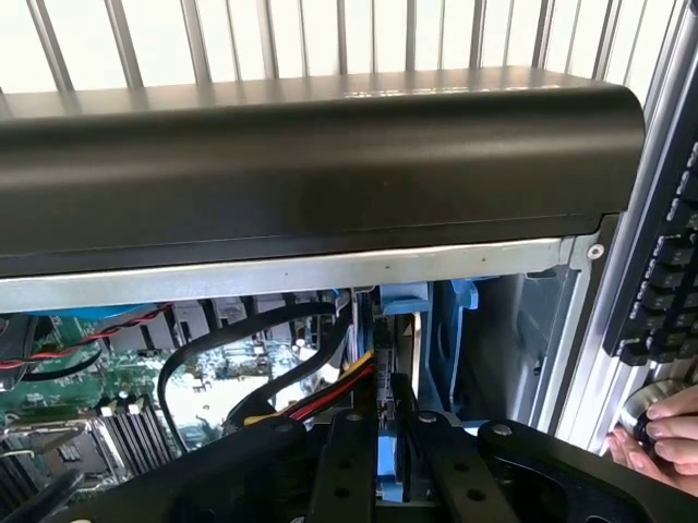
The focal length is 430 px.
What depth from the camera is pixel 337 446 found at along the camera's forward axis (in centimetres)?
9.3

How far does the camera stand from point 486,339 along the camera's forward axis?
0.22 m

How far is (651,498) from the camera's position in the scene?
76mm

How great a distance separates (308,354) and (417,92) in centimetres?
18.1

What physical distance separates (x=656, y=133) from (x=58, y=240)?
0.35m

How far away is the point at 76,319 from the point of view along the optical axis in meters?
0.30

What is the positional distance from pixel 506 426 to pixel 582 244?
5.8 cm

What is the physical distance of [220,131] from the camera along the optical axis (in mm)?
105

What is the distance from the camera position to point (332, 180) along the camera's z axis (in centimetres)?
10.9

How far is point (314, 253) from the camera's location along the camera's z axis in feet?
0.39

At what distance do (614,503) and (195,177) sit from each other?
0.11m

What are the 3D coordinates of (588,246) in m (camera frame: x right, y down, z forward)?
(0.071, -0.006, 0.126)

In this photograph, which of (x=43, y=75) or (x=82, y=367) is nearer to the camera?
(x=43, y=75)

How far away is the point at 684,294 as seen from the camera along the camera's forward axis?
0.32 m

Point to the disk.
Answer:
(394,435)

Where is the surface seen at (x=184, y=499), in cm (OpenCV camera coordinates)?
(-3.1, 4.4, 8.0)

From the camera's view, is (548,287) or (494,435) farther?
(548,287)

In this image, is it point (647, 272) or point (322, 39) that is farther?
point (647, 272)
